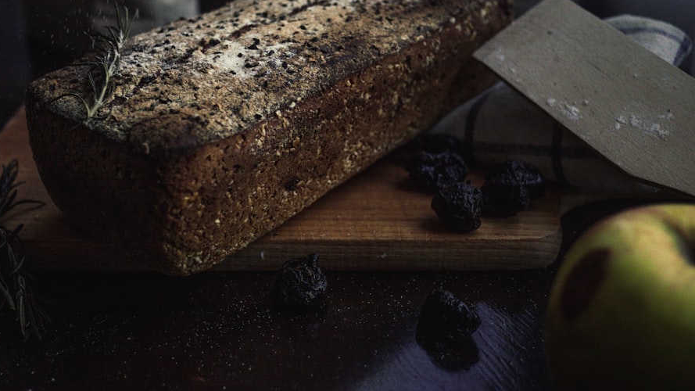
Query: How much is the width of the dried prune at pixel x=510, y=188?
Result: That'd be about 23 millimeters.
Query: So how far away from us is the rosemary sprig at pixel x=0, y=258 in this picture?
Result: Close to 503 millimeters.
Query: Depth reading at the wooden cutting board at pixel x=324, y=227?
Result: The camera is 518 millimeters from the wooden cutting board at pixel x=324, y=227.
